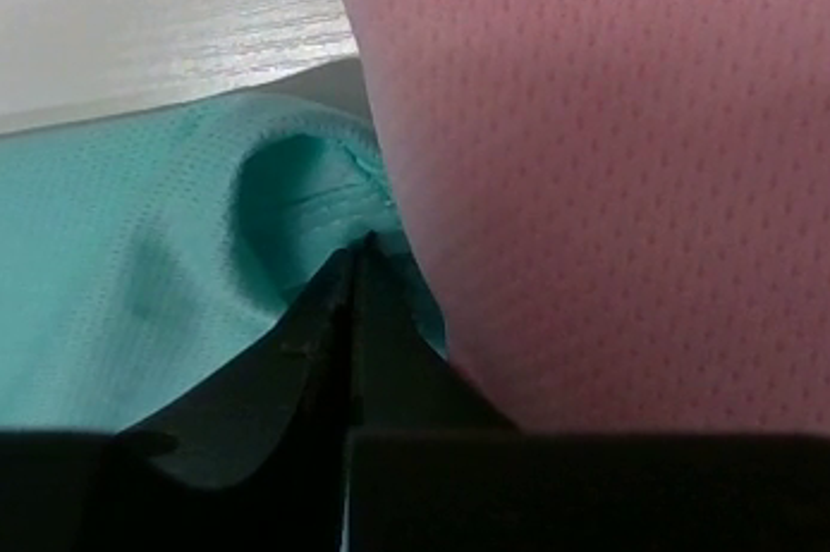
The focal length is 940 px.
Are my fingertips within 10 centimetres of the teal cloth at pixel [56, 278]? yes
